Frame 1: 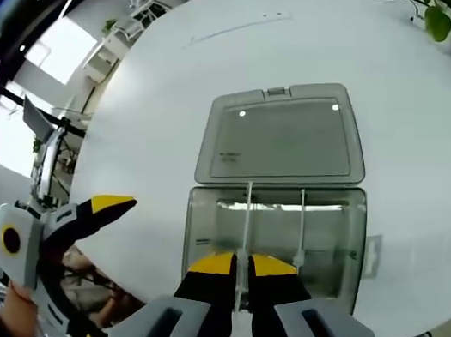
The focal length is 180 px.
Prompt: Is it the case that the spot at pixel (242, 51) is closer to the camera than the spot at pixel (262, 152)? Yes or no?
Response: No.

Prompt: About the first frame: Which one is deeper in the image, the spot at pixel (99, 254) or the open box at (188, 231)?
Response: My answer is the spot at pixel (99, 254).

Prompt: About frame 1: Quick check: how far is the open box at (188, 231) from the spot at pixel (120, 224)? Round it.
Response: Looks like 20 centimetres.

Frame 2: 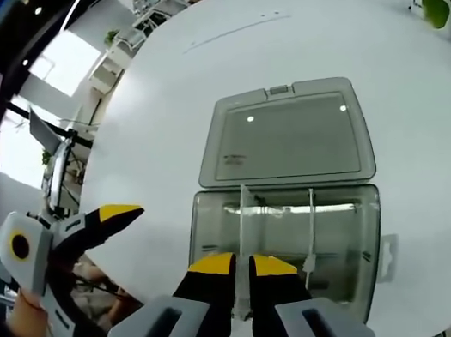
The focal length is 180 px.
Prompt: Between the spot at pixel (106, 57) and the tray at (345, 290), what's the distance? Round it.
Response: About 437 centimetres, straight-line.

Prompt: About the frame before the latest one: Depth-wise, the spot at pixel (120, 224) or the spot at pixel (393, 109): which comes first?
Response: The spot at pixel (393, 109) is nearer.

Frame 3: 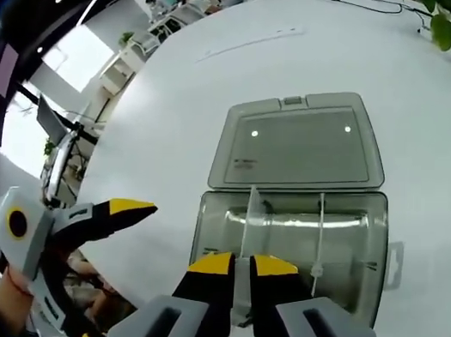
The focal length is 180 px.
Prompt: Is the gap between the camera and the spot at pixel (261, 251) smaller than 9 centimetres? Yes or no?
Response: No.

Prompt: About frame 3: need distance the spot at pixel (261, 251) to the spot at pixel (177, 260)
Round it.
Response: That's roughly 11 centimetres.

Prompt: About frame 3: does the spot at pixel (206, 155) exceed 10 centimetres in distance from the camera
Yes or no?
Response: Yes.

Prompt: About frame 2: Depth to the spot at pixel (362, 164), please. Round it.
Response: The camera is 12 centimetres from the spot at pixel (362, 164).

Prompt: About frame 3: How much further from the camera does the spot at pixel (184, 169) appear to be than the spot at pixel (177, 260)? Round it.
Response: 6 centimetres farther.

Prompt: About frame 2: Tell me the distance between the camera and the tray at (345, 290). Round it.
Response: 11 centimetres or so.

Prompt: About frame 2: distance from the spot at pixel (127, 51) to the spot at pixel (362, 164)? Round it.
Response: Approximately 399 centimetres.

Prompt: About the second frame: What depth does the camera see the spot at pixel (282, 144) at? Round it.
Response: Around 17 centimetres.

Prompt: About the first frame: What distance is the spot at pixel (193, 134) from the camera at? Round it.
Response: The camera is 26 centimetres from the spot at pixel (193, 134).

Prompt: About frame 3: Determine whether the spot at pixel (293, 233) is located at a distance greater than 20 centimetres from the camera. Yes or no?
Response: No.

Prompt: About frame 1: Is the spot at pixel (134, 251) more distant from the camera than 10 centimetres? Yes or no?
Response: Yes.

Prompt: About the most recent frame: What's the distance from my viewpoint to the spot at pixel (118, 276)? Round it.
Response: The spot at pixel (118, 276) sits about 25 centimetres away.

